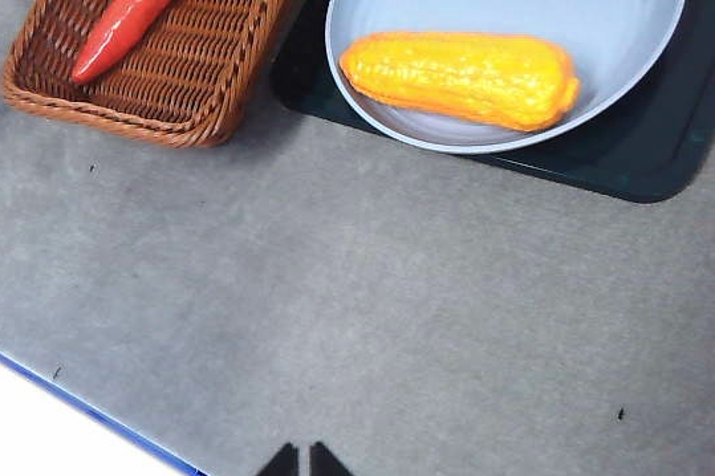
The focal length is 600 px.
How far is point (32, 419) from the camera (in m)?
0.41
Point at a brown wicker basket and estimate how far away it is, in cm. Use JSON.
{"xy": [179, 89], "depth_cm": 42.1}
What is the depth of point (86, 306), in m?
0.42
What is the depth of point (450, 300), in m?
0.34
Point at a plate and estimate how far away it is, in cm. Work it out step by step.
Location: (616, 39)
Endpoints: (334, 76), (641, 76)
Size in the image = 641 - 334 = 307 px
Physical size ~ 16.5 cm
Depth = focal length * physical size / size in the image = 600 * 16.5 / 307 = 32.2 cm
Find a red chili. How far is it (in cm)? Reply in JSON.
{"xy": [124, 23], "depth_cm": 43.0}
